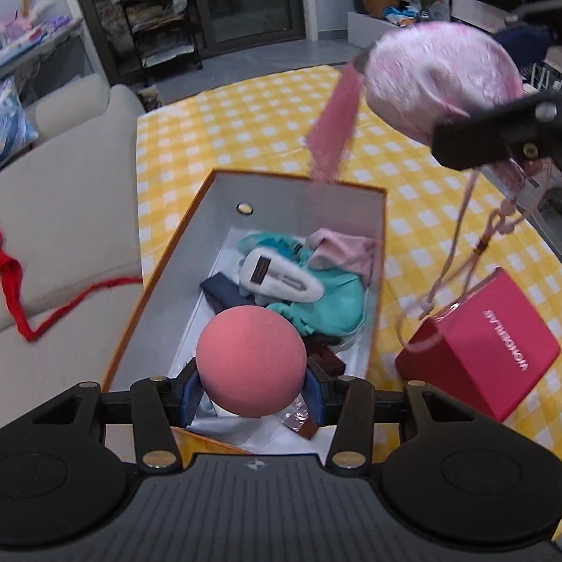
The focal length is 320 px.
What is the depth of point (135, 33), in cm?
156.8
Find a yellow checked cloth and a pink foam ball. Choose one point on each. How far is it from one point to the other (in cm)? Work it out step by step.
Yellow checked cloth: at (254, 123), depth ≈ 64.0 cm
Pink foam ball: at (250, 354), depth ≈ 12.2 cm
Offset in the image plane ≈ 38.5 cm
Depth offset = 64.0 - 12.2 = 51.8 cm
Total distance = √(offset in the image plane² + depth offset²) = √(38.5² + 51.8²) = 64.5 cm
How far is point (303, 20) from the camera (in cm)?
203.2
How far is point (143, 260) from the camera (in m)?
0.465
